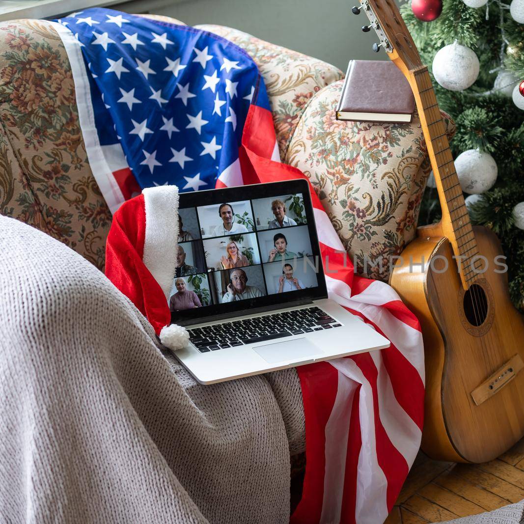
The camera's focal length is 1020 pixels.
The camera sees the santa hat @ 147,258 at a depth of 1.98 m.
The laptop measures 0.39 m across.
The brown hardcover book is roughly 0.15 m across.
